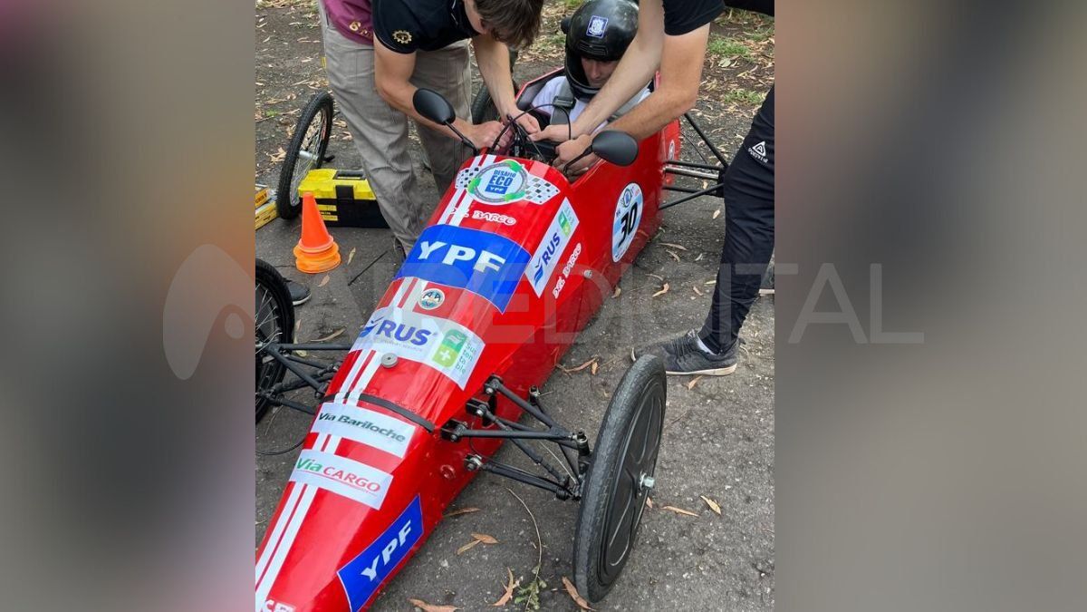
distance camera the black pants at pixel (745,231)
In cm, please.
roughly 254.9 cm
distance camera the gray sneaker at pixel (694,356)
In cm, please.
roughly 283.5 cm
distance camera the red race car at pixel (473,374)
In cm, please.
roughly 218.6 cm
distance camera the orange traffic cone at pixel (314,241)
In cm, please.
roughly 331.3 cm
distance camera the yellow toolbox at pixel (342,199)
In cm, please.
roughly 350.1 cm
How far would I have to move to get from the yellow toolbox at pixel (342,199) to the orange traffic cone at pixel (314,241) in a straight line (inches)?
roughly 10.4 in
